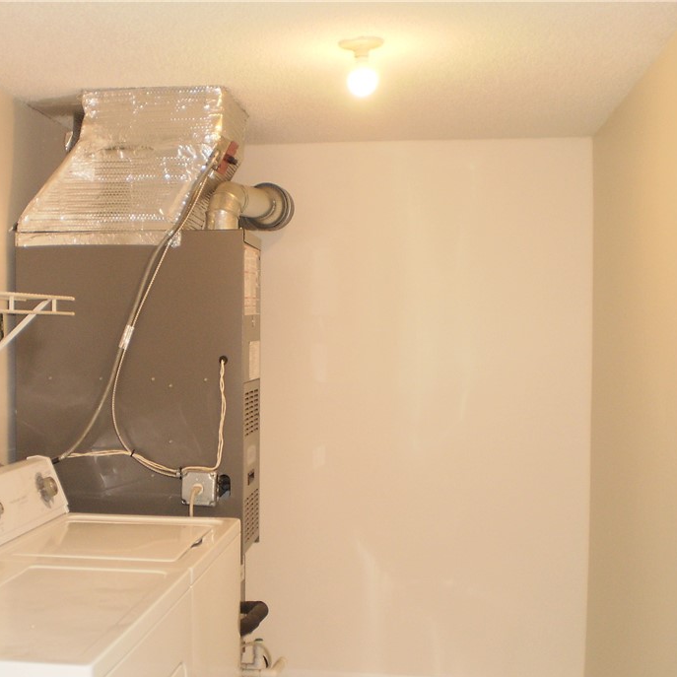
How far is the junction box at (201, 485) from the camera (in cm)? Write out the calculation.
Edges: (199, 469), (199, 506)
True size ≈ 11.2 cm
Size in pixels = 506 - 469 = 37 px
Focal length ≈ 1050 px
Distance = focal length · true size / size in pixels = 1050 · 11.2 / 37 = 317.8 cm
